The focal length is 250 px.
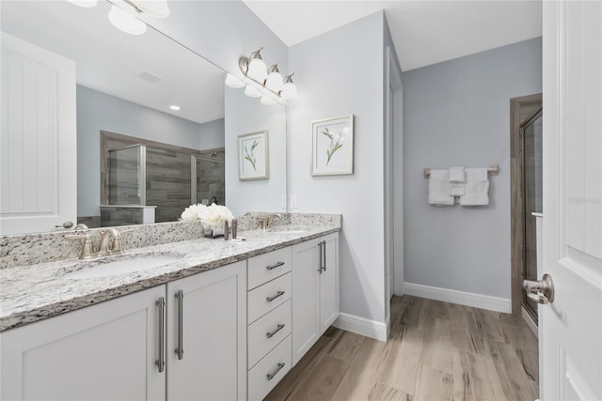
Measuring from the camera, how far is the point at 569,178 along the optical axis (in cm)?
47

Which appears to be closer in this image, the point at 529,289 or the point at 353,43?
the point at 529,289

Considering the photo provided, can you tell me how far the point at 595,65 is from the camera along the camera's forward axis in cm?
38

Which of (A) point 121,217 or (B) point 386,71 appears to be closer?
(A) point 121,217

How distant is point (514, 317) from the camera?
7.55 feet

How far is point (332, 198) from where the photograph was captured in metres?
2.19

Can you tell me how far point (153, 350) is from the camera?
79 cm

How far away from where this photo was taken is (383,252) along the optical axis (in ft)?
6.50

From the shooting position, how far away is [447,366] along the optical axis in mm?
1648

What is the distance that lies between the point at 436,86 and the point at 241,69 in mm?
2081

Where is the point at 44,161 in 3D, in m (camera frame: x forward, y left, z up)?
(0.97, 0.98, 0.15)

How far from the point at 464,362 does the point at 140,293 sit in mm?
1978

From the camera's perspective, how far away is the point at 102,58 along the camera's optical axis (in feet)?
3.78

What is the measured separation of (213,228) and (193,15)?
1.32 metres

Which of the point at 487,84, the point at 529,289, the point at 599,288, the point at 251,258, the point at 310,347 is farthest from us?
the point at 487,84

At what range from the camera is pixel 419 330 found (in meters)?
2.12

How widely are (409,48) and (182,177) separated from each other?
2423 millimetres

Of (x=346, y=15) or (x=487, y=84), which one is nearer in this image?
(x=346, y=15)

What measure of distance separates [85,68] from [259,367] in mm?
1557

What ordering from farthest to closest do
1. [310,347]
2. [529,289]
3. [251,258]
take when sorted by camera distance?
1. [310,347]
2. [251,258]
3. [529,289]

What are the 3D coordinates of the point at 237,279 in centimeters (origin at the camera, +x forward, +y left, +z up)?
(110, 27, -34)

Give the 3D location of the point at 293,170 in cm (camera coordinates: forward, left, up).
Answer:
(238, 7, 28)

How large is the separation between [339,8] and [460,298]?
2888 mm
